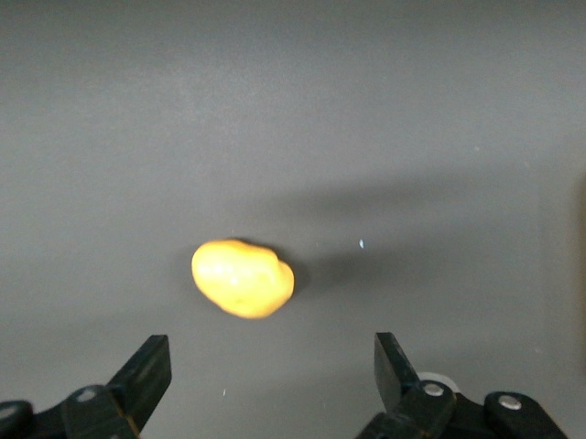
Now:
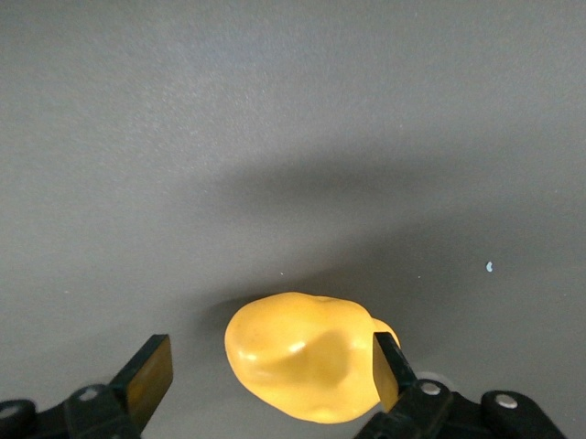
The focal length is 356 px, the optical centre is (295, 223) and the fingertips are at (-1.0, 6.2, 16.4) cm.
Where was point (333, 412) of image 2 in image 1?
[249, 308]
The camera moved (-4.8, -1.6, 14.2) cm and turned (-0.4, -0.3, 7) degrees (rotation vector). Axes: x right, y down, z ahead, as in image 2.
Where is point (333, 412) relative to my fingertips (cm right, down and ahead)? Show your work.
In image 1: (249, 308)
Lens distortion: small
With the camera's turn undone = (249, 308) rotated by (0.4, 0.3, -7) degrees = (261, 310)
Parallax in y = 310 − 412 = -102 px
Pixels from centre = 310 − 223 = 87 px
Depth = (focal length × move down − pixels from centre × move ahead) ÷ parallax = (356 × (-1.6) − 87 × 14.2) ÷ (-102) = (-569.6 − 1235.4) ÷ (-102) = -1805 ÷ (-102) = 17.7 cm
Right of the camera = (x − centre x) × depth ÷ focal length = (333 − 295) × 17.7 ÷ 356 = 1.9 cm
Down from the camera = (y − centre y) × depth ÷ focal length = (412 − 223) × 17.7 ÷ 356 = 9.4 cm
From the fingertips = (right, down, depth) − fingertips = (1.9, 9.4, 17.7) − (-1.0, 6.2, 16.4) = (2.9, 3.2, 1.3) cm
Between the fingers? no
